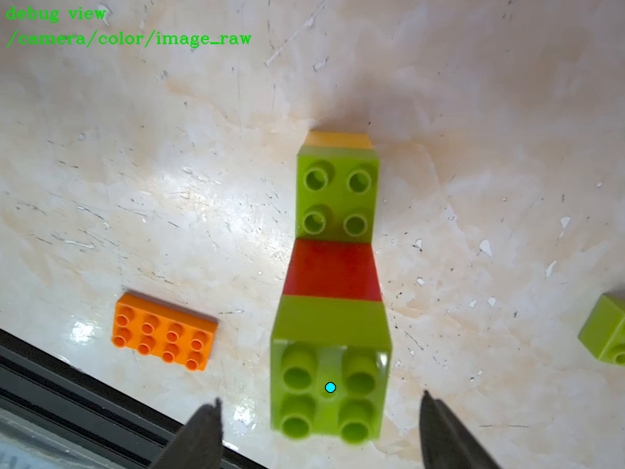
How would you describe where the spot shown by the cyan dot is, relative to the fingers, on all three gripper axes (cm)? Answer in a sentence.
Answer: The gripper-frame move from the fingertips to the spot shown by the cyan dot is 0.2 cm to the right, 1.2 cm up and 0.1 cm forward.
